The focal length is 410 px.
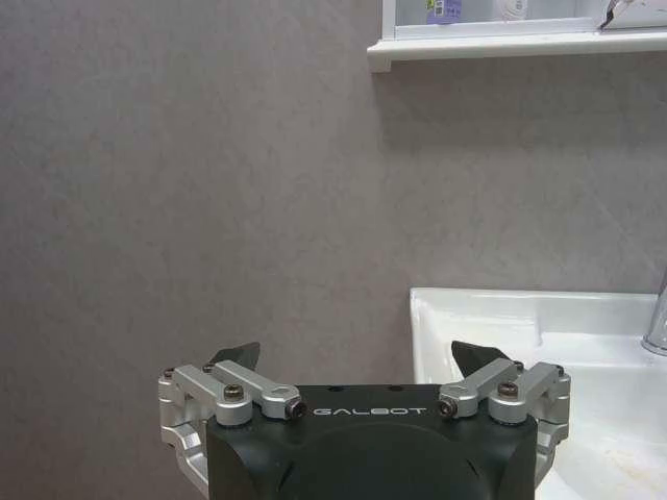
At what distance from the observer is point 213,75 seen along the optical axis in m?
0.694

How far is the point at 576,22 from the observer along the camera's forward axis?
0.521 metres

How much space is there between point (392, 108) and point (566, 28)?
25.6cm

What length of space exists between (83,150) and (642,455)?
40.72 inches

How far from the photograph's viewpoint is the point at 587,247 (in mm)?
686

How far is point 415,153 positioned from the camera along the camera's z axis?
683 mm

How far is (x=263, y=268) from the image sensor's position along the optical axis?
77.2 centimetres

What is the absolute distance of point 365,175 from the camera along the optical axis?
0.704 metres

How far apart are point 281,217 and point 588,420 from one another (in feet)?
1.916

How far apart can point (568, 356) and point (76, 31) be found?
978mm

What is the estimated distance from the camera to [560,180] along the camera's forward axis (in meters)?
0.664

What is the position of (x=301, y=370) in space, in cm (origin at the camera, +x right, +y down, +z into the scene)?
(-6.5, 23.0, 82.0)

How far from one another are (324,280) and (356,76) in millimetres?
356

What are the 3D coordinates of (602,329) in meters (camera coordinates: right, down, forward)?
(0.450, 0.125, 0.683)

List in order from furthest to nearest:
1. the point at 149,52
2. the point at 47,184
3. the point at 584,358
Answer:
the point at 47,184 > the point at 149,52 > the point at 584,358

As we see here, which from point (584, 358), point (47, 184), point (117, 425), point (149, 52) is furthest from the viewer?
point (117, 425)

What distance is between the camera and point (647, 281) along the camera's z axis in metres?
0.688

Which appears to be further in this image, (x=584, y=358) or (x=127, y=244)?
(x=127, y=244)

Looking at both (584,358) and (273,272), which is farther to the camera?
(273,272)

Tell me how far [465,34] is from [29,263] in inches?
35.61

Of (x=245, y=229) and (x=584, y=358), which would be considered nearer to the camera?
(x=584, y=358)

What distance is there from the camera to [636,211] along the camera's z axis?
66.1 centimetres

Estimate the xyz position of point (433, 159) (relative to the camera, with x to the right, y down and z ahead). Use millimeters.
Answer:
(164, -158, 682)
